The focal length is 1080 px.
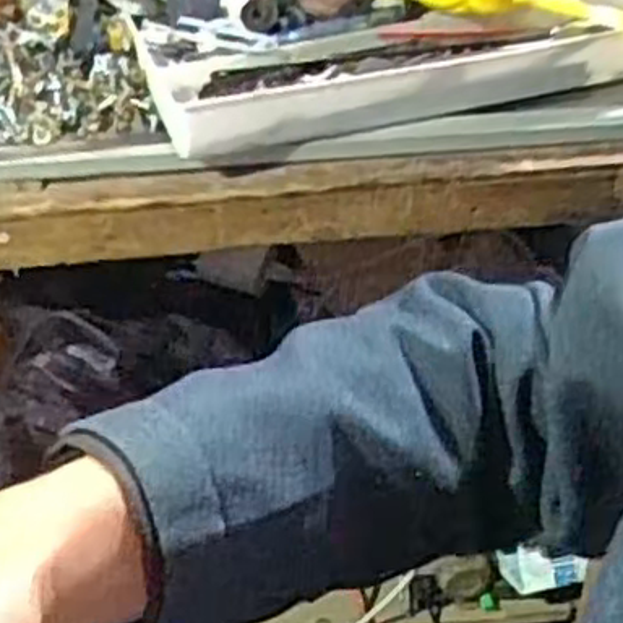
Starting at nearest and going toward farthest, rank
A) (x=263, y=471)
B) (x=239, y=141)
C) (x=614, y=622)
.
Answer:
1. (x=614, y=622)
2. (x=263, y=471)
3. (x=239, y=141)

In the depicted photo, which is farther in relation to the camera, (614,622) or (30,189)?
(30,189)

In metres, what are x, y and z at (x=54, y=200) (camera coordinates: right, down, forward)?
(-0.115, -0.050, 0.479)

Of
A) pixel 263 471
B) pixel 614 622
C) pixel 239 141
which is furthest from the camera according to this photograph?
pixel 239 141

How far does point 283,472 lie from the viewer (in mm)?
352

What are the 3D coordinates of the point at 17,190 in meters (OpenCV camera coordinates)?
(-0.133, -0.055, 0.484)

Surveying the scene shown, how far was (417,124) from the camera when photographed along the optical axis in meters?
0.49

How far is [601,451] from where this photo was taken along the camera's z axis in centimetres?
38.0

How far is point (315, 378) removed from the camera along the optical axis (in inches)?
14.92

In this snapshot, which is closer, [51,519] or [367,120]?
[51,519]

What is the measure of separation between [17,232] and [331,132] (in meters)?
0.15

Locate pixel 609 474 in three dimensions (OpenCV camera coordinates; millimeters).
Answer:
(105, 57, 384)

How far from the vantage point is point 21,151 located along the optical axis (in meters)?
0.49

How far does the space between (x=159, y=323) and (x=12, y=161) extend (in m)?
0.35

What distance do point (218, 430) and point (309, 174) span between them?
17.7cm

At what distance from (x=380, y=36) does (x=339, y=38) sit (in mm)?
20

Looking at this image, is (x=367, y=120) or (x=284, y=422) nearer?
(x=284, y=422)

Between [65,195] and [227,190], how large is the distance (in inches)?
2.87

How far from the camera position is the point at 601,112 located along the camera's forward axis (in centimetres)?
49.7

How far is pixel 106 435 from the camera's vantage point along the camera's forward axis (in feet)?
1.14

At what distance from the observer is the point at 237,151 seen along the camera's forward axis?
478mm

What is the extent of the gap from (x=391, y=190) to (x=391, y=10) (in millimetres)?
101

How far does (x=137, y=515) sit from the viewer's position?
0.32 meters
